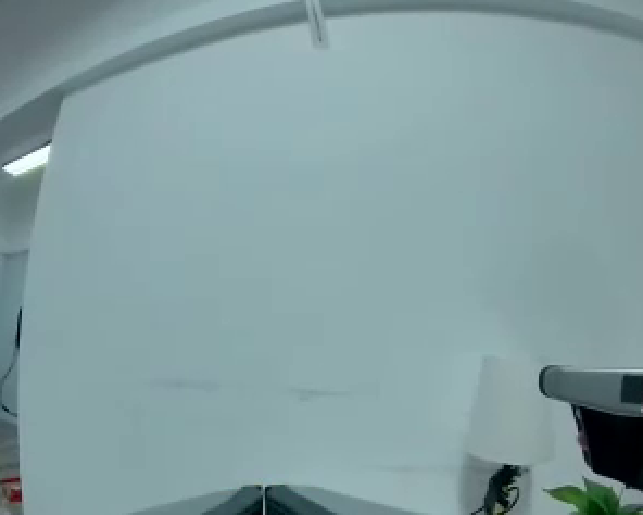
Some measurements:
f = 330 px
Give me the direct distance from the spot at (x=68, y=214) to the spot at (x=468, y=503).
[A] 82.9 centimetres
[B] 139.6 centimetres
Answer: B
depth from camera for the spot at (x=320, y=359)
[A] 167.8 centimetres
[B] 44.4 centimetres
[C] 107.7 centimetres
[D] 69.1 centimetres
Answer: D
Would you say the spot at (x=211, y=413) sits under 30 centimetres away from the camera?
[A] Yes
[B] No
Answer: B
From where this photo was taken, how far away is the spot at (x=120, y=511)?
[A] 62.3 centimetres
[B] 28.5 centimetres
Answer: A
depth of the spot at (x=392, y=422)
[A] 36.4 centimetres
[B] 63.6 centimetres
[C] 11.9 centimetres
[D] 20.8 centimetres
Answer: B
